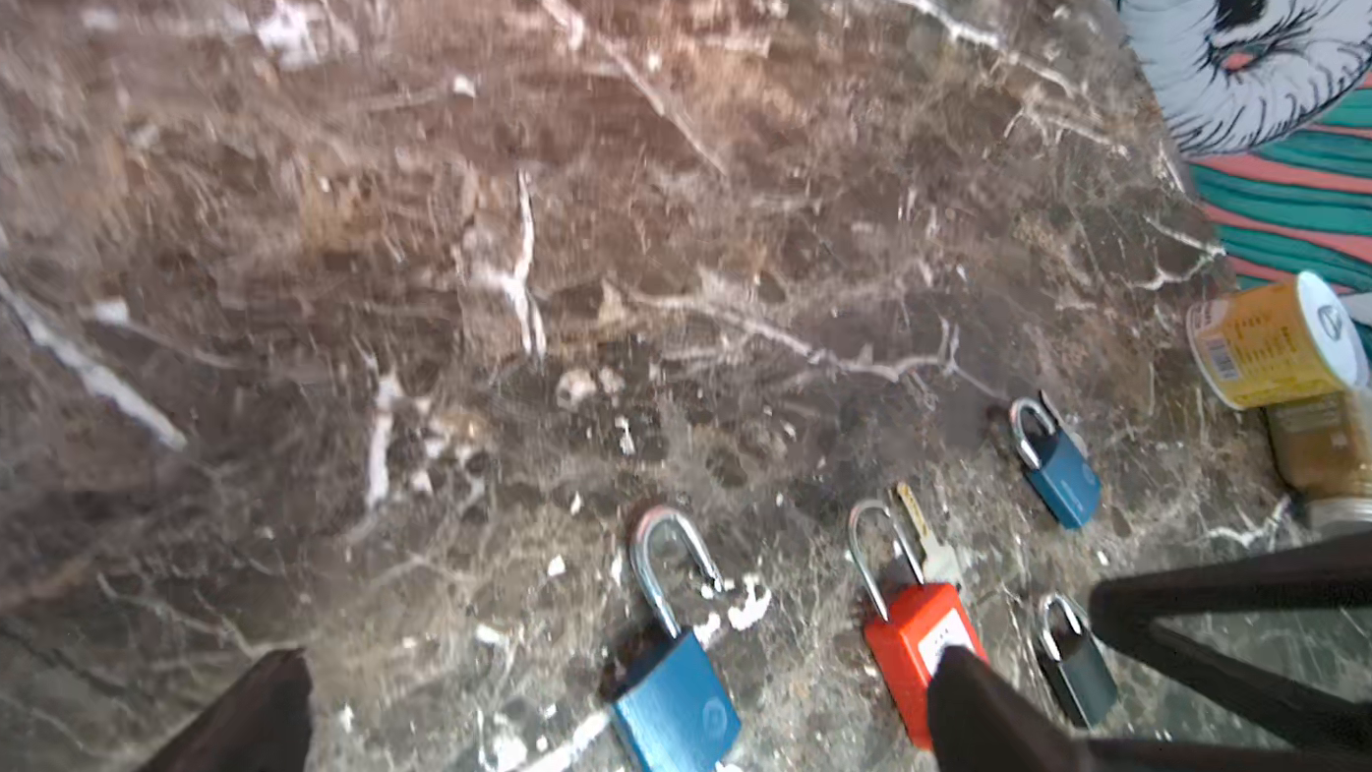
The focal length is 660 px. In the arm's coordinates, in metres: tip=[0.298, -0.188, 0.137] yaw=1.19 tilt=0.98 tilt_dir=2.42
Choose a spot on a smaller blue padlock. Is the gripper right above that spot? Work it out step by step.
Smaller blue padlock: pixel (1060, 465)
Going straight down, the gripper lands at: (412, 660)
Error right in the picture ≈ 0.313 m
Error up in the picture ≈ 0.078 m
Picture right, in the arm's axes = (cos(yaw), sin(yaw)) = (cos(1.19), sin(1.19)) = (0.372, 0.928)
Picture up, in the arm's axes = (-sin(yaw), cos(yaw)) = (-0.928, 0.372)
Move = error right × picture right + error up × picture up = 0.313 × (0.372, 0.928) + 0.078 × (-0.928, 0.372) = (0.044, 0.319) m
Target = tip + move = (0.298, -0.188) + (0.044, 0.319) = (0.342, 0.131) m
Distance to move = √(0.044² + 0.319²) = 0.322 m
Lined up (within 0.02 m)? 0.322 ≥ 0.02, so no
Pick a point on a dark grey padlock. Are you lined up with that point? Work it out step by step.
Dark grey padlock: pixel (1075, 672)
Going straight down, the gripper lands at: (412, 660)
Error right in the picture ≈ 0.292 m
Error up in the picture ≈ -0.010 m
Picture right, in the arm's axes = (cos(yaw), sin(yaw)) = (cos(1.19), sin(1.19)) = (0.372, 0.928)
Picture up, in the arm's axes = (-sin(yaw), cos(yaw)) = (-0.928, 0.372)
Move = error right × picture right + error up × picture up = 0.292 × (0.372, 0.928) + (-0.010) × (-0.928, 0.372) = (0.118, 0.267) m
Target = tip + move = (0.298, -0.188) + (0.118, 0.267) = (0.416, 0.079) m
Distance to move = √(0.118² + 0.267²) = 0.292 m
Lined up (within 0.02 m)? 0.292 ≥ 0.02, so no
